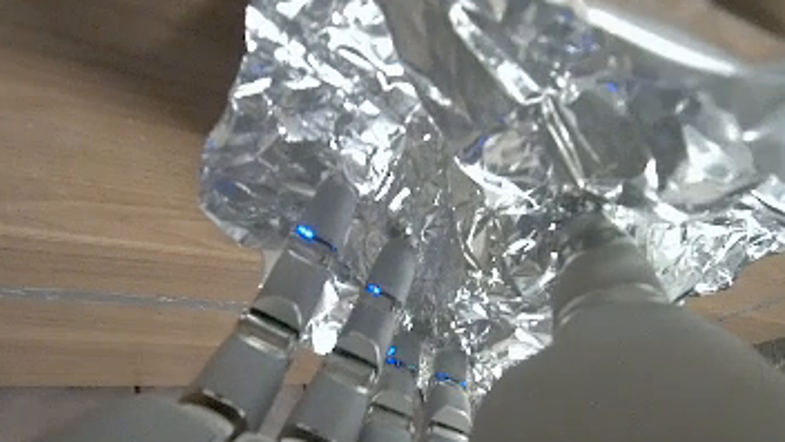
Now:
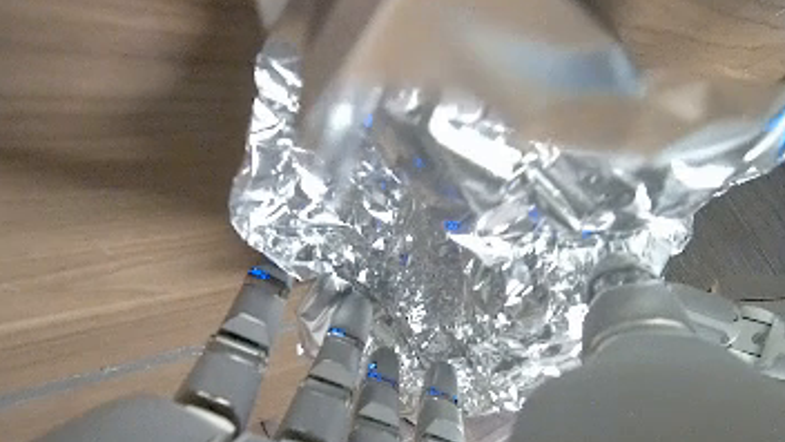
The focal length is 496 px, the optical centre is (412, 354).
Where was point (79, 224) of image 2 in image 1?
[147, 170]
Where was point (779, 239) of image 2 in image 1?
out of view
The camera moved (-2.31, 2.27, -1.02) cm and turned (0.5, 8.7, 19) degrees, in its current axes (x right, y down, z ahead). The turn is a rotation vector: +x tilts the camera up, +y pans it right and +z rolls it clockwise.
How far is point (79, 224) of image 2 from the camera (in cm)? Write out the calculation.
Match in image 1: (147, 170)
Lens distortion: small, but non-square pixels can throw off triangulation
Depth ≈ 19.0 cm
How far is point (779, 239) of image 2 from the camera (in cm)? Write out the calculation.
Match in image 1: out of view, so can't triangulate
Depth ≈ 178.2 cm
